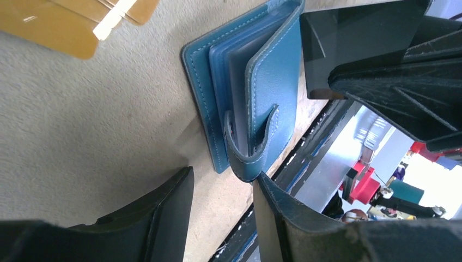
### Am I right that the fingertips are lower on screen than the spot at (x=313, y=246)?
No.

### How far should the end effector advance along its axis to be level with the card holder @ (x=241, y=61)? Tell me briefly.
1.5 cm forward.

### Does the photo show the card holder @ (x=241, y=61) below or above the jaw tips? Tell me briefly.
In the photo, the card holder @ (x=241, y=61) is above the jaw tips.

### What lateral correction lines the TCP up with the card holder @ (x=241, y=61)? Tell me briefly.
Roughly 1.1 cm to the right for the card holder @ (x=241, y=61).

